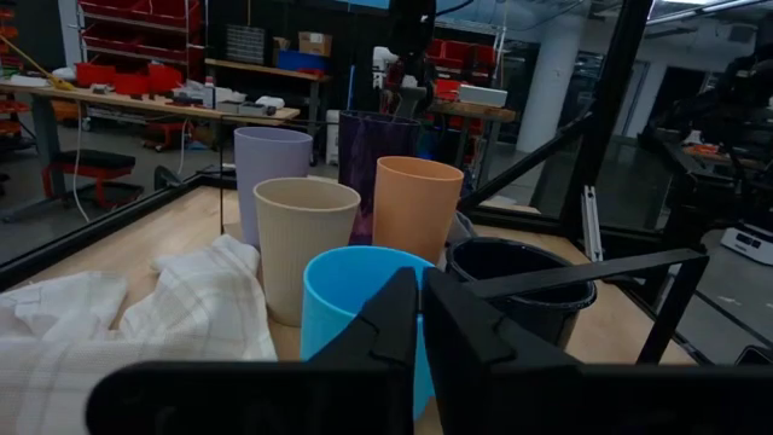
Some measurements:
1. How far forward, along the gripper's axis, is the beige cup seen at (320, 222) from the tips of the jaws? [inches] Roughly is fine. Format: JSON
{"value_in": 7}
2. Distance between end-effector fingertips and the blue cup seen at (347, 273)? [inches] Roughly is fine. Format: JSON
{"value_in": 6}
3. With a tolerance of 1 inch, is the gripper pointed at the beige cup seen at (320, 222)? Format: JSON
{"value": false}
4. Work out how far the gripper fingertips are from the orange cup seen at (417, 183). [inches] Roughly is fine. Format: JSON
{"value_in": 8}
